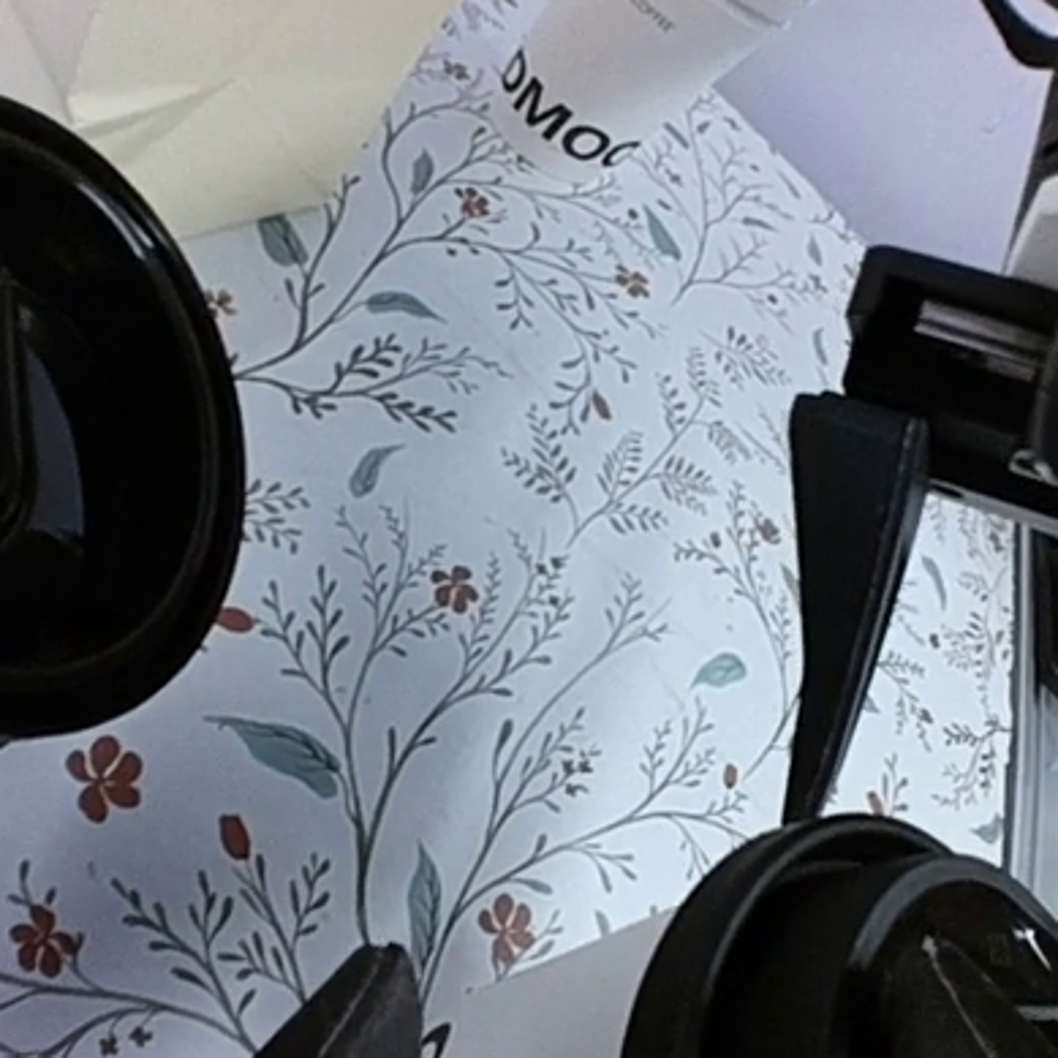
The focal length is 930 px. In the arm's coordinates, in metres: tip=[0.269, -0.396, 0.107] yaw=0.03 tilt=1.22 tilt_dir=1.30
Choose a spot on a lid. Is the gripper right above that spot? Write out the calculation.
Lid: pixel (17, 461)
Spot straight below the gripper: (656, 991)
Gap right in the picture ≈ -0.087 m
Gap up in the picture ≈ 0.059 m
Picture right, in the arm's axes = (cos(yaw), sin(yaw)) = (cos(0.03), sin(0.03)) = (1.000, 0.030)
Picture up, in the arm's axes = (-sin(yaw), cos(yaw)) = (-0.030, 1.000)
Move = gap right · picture right + gap up · picture up = -0.087 · (1.000, 0.030) + 0.059 · (-0.030, 1.000) = (-0.089, 0.056) m
New position = tip + move = (0.269, -0.396) + (-0.089, 0.056) = (0.180, -0.340) m
Length of the move = √((-0.089)² + 0.056²) = 0.105 m
Lined up (within 0.02 m)? 0.105 ≥ 0.02, so no
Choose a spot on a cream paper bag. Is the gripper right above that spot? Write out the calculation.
Cream paper bag: pixel (221, 31)
Spot straight below the gripper: (656, 991)
Gap right in the picture ≈ -0.100 m
Gap up in the picture ≈ 0.171 m
Picture right, in the arm's axes = (cos(yaw), sin(yaw)) = (cos(0.03), sin(0.03)) = (1.000, 0.030)
Picture up, in the arm's axes = (-sin(yaw), cos(yaw)) = (-0.030, 1.000)
Move = gap right · picture right + gap up · picture up = -0.100 · (1.000, 0.030) + 0.171 · (-0.030, 1.000) = (-0.105, 0.168) m
New position = tip + move = (0.269, -0.396) + (-0.105, 0.168) = (0.164, -0.228) m
Length of the move = √((-0.105)² + 0.168²) = 0.198 m
Lined up (within 0.02 m)? 0.198 ≥ 0.02, so no
